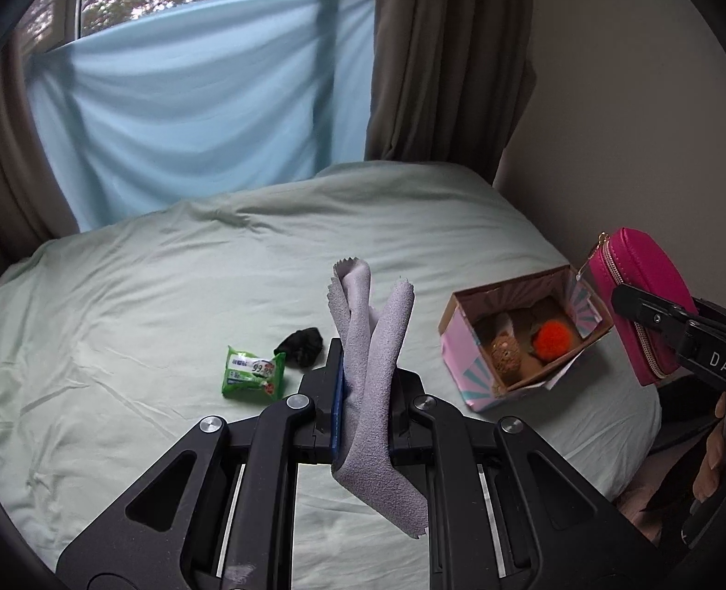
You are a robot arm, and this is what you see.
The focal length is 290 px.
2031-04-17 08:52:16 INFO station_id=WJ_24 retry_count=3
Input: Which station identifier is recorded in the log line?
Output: WJ_24
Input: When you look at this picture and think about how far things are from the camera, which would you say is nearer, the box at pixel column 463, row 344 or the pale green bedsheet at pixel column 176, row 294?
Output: The box
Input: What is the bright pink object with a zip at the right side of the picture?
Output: A zipped pouch
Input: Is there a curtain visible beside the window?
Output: Yes, there is.
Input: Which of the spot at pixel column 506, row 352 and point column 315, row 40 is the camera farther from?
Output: Point column 315, row 40
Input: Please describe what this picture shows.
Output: A black gripper holds a greyish cloth above a bed with a pale green sheet, on which lie a green packet, a black item and an open box containing small objects, while a second gripper holds a pink zipped pouch at the right.
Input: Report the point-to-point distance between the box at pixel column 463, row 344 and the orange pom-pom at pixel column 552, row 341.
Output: 184 mm
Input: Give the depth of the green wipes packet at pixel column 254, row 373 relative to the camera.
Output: 364 mm
